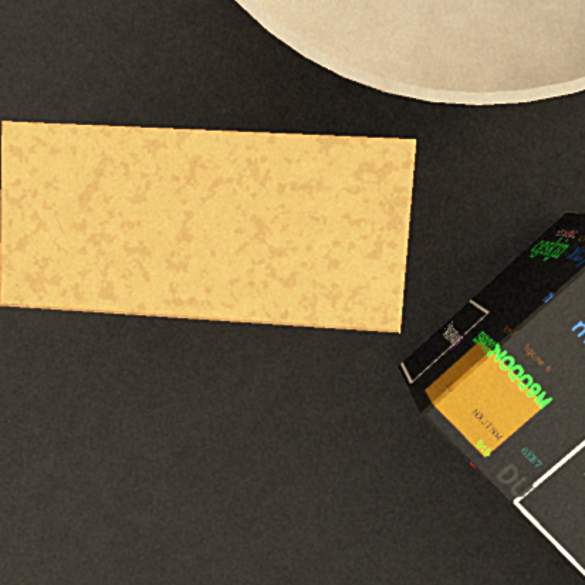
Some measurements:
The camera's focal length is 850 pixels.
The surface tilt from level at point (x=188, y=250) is 0 deg.
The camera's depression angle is 84 deg.
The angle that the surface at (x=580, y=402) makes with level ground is 0 deg.
